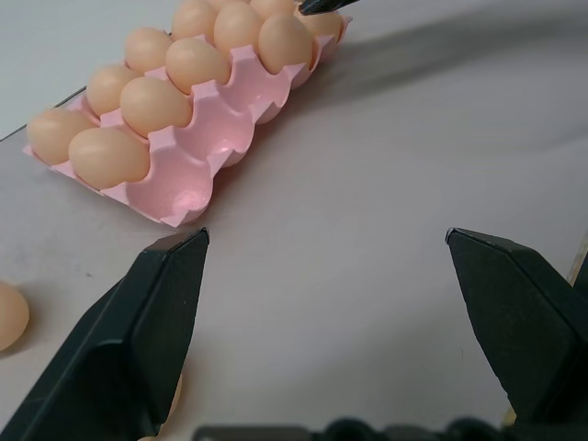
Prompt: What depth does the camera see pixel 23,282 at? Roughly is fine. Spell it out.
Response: Twenty-one centimetres

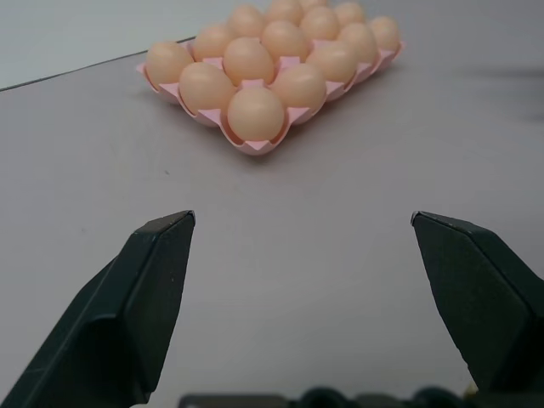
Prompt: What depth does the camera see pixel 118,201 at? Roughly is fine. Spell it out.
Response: Twenty-one centimetres

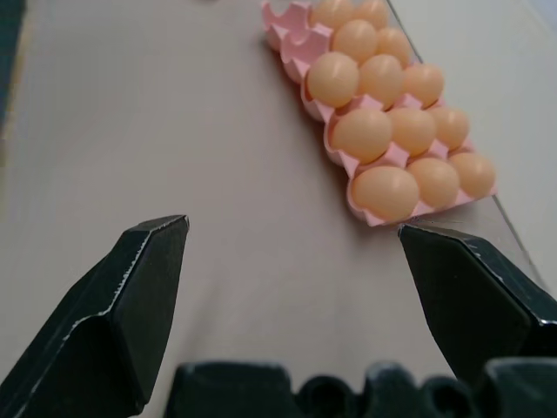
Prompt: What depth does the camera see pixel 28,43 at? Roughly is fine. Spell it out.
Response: Twenty-six centimetres

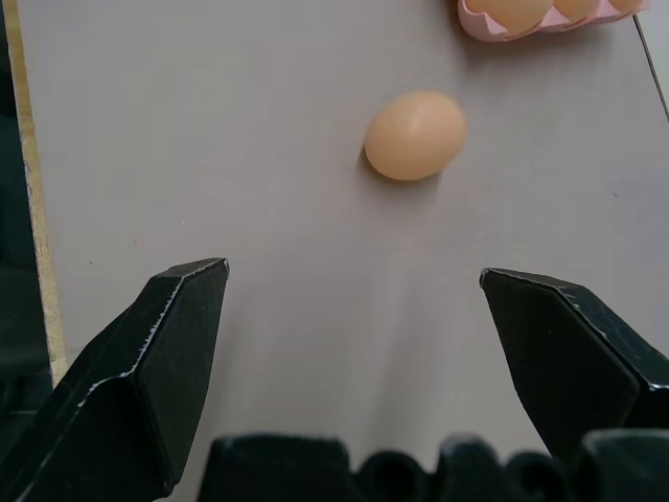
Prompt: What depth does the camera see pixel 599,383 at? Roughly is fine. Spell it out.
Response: Six centimetres

